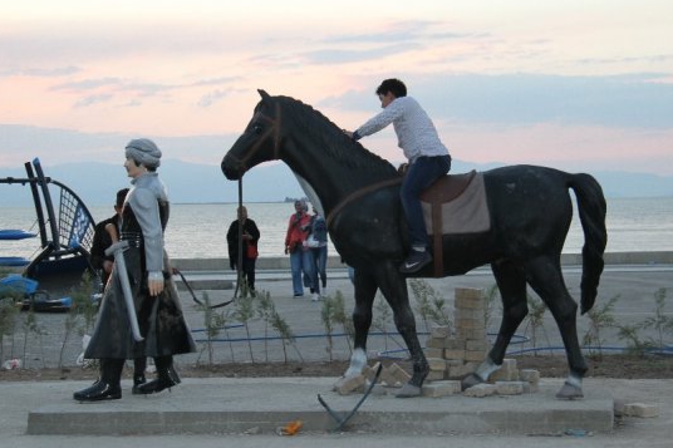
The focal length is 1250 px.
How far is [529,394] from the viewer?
9564 mm

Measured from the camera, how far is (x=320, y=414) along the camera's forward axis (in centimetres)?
888

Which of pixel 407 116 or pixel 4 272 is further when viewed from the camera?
pixel 4 272

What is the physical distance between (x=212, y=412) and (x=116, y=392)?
106cm

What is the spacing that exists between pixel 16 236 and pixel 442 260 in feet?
42.8

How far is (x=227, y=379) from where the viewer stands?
1111cm

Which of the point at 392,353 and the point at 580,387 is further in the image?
the point at 392,353

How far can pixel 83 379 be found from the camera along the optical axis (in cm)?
1165

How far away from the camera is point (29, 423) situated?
9044 millimetres

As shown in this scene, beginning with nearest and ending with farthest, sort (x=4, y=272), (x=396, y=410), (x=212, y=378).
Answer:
(x=396, y=410) < (x=212, y=378) < (x=4, y=272)

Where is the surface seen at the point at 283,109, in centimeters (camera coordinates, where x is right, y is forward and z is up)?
(-41, 971, 89)

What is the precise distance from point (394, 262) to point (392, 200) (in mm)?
480

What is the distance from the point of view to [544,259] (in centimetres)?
937

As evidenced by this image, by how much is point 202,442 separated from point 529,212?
293cm

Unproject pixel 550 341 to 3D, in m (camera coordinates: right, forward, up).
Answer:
(2.53, 14.72, -1.39)

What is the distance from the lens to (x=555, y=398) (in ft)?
30.4

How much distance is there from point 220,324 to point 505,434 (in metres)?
4.68

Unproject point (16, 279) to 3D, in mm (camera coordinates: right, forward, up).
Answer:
(-5005, 19697, -866)

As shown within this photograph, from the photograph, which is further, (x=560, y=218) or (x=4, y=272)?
(x=4, y=272)

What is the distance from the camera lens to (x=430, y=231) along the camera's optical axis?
9378mm

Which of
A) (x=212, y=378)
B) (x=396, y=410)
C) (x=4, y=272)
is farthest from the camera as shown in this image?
(x=4, y=272)

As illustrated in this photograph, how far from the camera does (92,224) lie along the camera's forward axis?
70.5ft

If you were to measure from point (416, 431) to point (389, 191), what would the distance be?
1.91 metres
